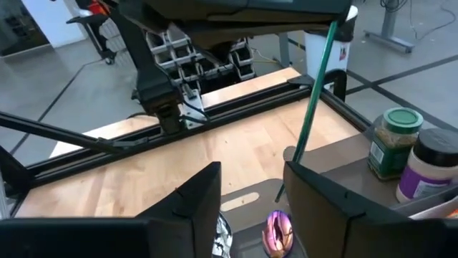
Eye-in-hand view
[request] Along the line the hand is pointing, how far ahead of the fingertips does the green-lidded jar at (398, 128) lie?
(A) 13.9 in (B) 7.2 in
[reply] B
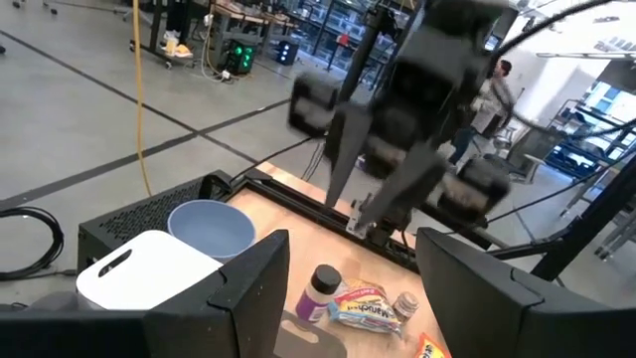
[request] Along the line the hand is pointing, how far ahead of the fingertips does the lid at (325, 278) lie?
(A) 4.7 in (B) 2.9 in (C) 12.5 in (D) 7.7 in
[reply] C
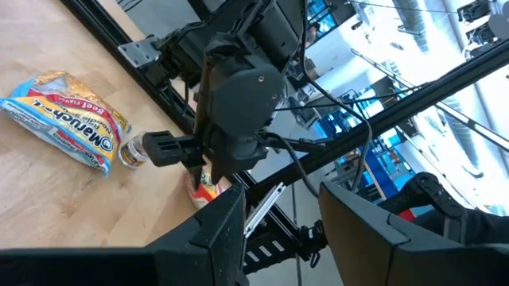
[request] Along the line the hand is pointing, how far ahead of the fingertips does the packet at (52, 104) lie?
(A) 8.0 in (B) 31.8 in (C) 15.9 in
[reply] A
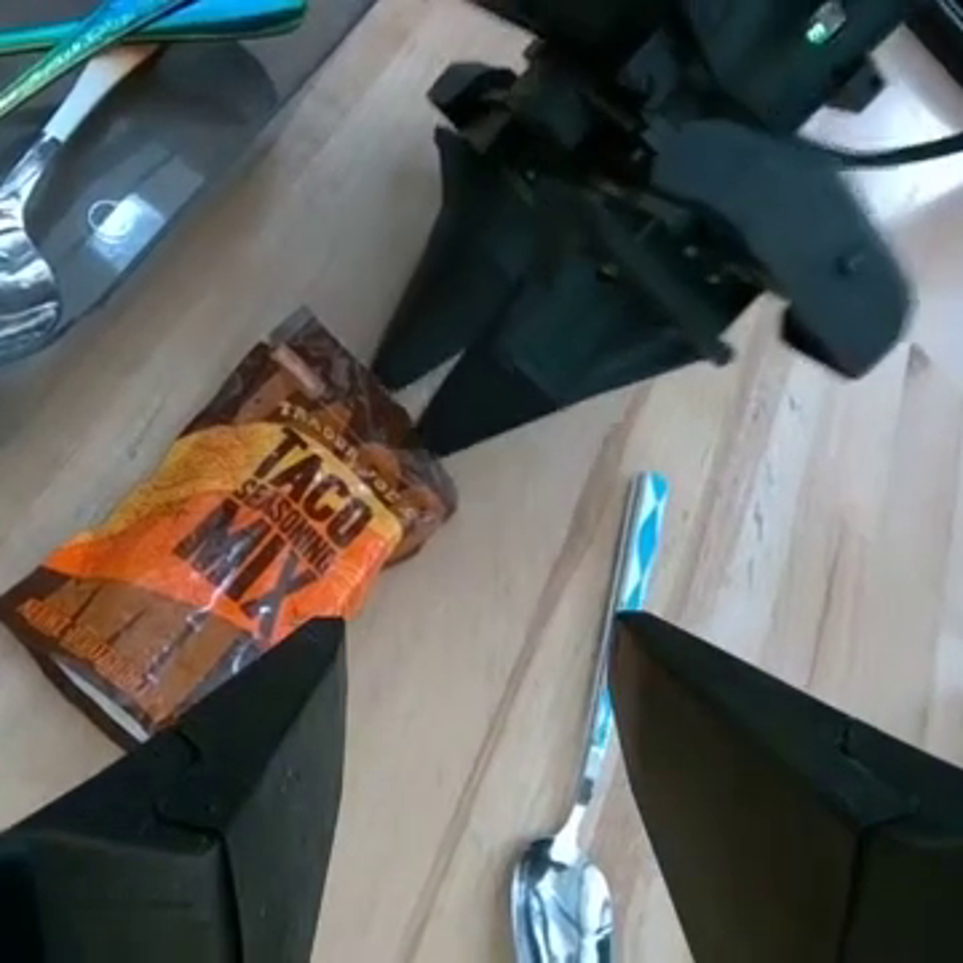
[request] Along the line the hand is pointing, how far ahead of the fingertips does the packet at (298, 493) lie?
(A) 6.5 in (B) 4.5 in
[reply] B
